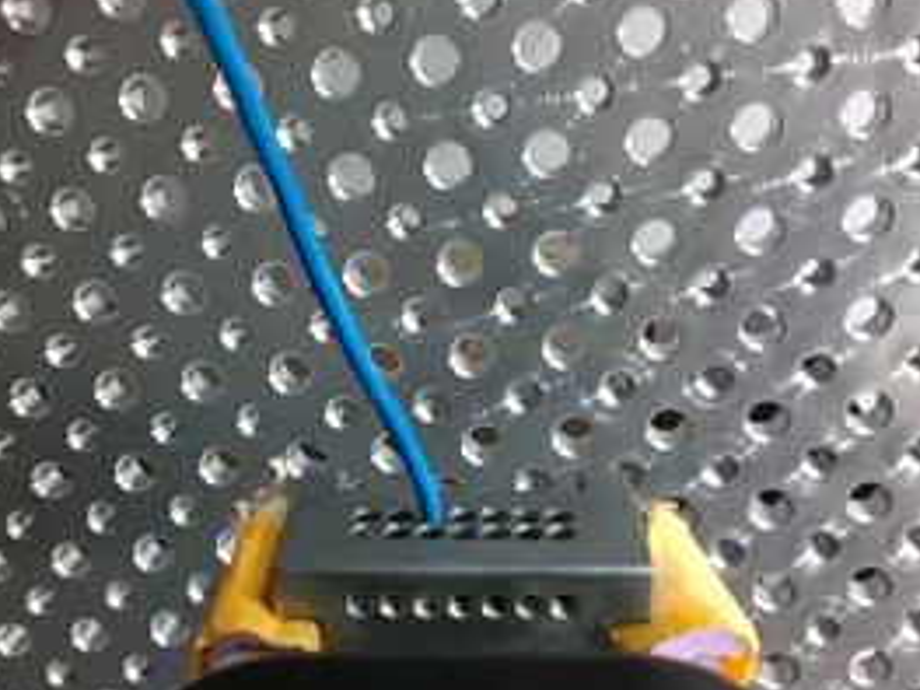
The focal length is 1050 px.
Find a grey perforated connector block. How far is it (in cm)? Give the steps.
Pixel: (508, 579)
Edges: (278, 562), (648, 562)
Apparent size = 648 - 278 = 370 px
Real size: about 4.0 cm
Distance from the camera = focal length * real size / apparent size = 1050 * 4.0 / 370 = 11.4 cm
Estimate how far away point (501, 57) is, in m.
0.204
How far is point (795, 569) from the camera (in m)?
0.232
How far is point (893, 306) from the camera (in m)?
0.212
